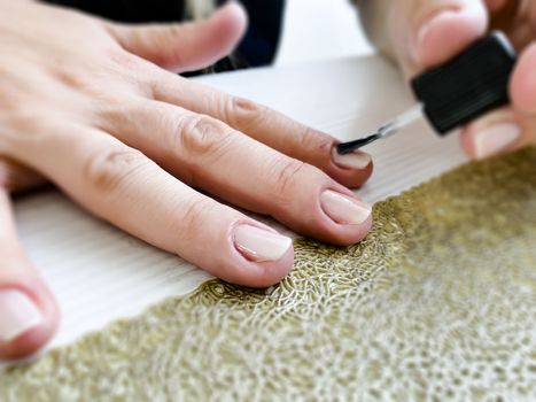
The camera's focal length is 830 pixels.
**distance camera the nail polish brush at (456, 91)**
9.0 inches

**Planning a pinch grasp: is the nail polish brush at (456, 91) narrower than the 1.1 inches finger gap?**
yep

